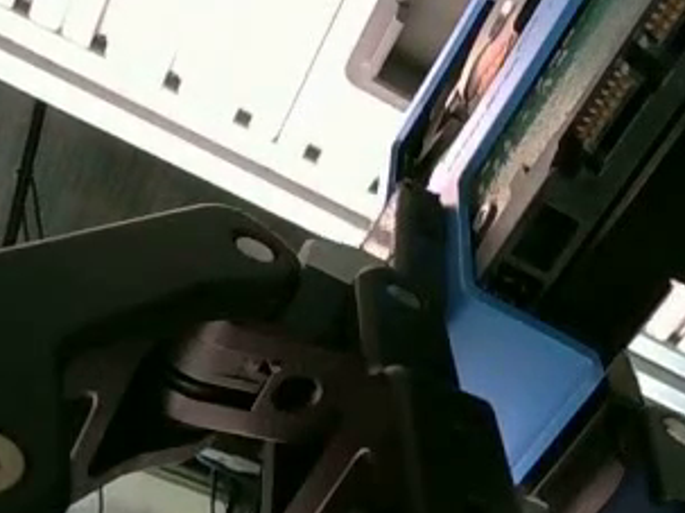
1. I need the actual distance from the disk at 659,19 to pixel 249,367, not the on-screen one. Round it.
around 7 centimetres
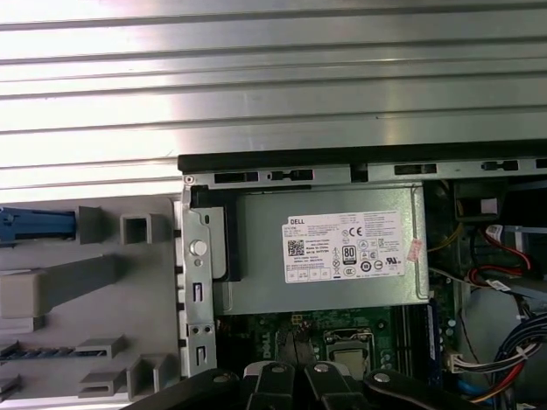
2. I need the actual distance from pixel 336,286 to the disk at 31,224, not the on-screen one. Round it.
around 24 centimetres
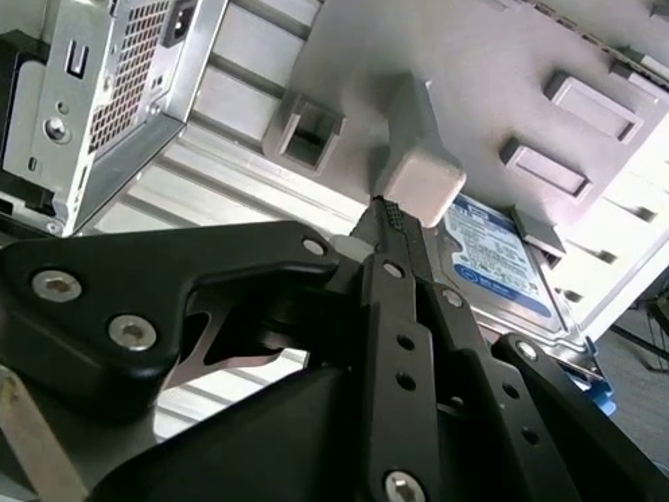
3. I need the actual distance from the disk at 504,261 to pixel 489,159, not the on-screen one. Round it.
around 9 centimetres
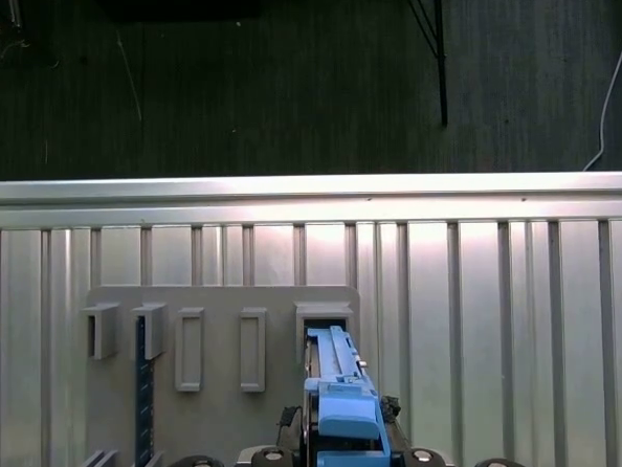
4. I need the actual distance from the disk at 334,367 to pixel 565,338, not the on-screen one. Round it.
around 23 centimetres
